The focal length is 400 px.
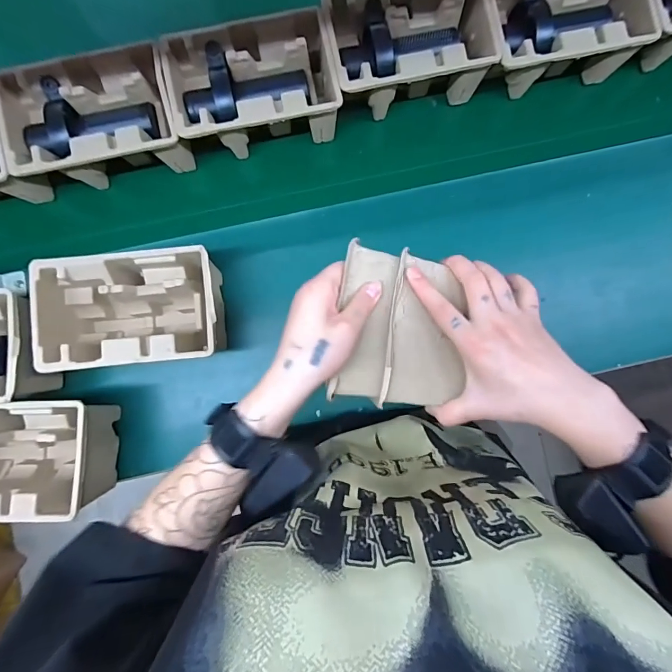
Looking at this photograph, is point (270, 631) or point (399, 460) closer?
point (270, 631)

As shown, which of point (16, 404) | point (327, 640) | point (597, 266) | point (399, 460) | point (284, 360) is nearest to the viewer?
point (327, 640)

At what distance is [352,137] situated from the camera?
66.0 centimetres

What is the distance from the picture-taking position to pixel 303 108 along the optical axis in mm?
536

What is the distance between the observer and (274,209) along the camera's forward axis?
0.726 meters

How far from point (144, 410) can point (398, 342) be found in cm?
45.2

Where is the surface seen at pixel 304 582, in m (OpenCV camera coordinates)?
(-0.016, 0.126, 0.207)

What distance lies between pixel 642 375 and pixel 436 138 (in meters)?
0.658

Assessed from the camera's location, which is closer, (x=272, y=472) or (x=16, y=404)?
(x=272, y=472)

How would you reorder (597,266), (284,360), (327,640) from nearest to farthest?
(327,640), (284,360), (597,266)

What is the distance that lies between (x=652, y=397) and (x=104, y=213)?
111.1 centimetres

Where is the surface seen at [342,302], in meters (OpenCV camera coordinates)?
(0.006, -0.029, 0.342)

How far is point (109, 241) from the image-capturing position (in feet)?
2.303

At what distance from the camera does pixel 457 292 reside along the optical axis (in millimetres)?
355

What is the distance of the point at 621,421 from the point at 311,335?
0.239 m

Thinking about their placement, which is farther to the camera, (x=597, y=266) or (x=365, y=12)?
(x=597, y=266)

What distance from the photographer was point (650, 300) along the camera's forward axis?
63.7cm

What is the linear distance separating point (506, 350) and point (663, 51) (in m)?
0.649

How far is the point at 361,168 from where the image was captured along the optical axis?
0.693 meters

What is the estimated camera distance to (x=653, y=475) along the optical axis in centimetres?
27.9

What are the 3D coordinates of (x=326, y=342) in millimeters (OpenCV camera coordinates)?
(-7, 4, 308)

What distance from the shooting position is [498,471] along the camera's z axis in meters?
0.303

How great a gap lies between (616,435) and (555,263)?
43.0 cm
